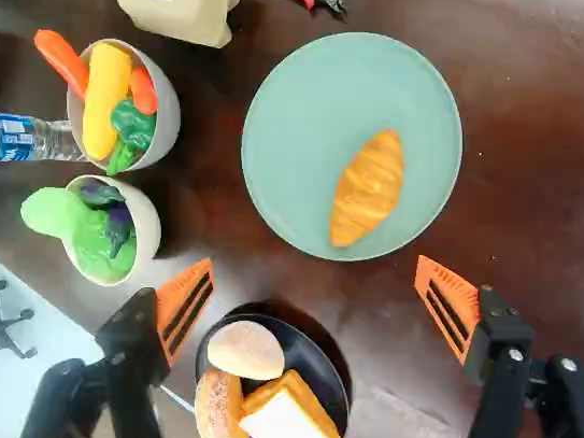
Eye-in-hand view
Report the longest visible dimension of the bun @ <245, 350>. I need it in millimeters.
Roughly 107 mm.
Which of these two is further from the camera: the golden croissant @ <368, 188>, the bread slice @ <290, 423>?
The bread slice, by depth.
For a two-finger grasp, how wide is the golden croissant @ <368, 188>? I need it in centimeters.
Around 6.6 cm, I'd say.
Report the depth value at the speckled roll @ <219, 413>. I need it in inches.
About 14.4 in from the camera.
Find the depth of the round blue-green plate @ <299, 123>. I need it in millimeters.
That's 316 mm.
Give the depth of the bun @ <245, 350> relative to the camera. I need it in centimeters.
Approximately 33.6 cm.
